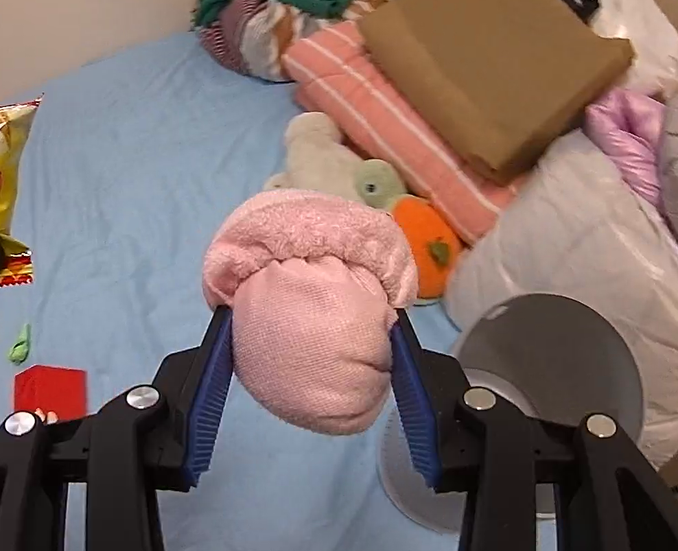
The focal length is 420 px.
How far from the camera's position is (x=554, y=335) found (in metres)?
0.426

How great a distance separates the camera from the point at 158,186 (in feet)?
2.550

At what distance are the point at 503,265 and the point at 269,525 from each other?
475 millimetres

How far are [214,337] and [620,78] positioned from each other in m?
0.690

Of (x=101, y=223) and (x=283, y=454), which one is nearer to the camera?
(x=283, y=454)

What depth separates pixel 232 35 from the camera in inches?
36.33

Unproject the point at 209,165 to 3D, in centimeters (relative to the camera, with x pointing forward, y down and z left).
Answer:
(82.1, -22.5, 26.7)

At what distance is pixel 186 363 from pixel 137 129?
0.969 meters

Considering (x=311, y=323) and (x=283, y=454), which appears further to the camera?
(x=283, y=454)

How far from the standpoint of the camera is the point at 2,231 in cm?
11.8

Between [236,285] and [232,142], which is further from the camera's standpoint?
[232,142]

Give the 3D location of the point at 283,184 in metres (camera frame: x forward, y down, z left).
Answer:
(0.767, -0.169, 0.103)

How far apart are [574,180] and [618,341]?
23.2 cm

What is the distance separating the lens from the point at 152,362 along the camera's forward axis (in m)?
0.586

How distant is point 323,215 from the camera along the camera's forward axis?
0.115 m

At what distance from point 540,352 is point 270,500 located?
1.288 ft

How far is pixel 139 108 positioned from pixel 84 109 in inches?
7.02

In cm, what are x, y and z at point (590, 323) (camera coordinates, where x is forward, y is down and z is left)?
(37.9, 5.8, -25.9)

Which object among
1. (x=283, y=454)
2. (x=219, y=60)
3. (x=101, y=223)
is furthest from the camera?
(x=219, y=60)

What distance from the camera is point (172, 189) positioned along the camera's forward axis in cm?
77.8

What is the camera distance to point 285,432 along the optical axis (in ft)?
1.839

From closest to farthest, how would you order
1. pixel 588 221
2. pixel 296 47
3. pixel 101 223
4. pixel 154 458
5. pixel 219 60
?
pixel 154 458
pixel 588 221
pixel 101 223
pixel 296 47
pixel 219 60

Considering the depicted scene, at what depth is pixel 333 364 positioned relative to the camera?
0.103 metres
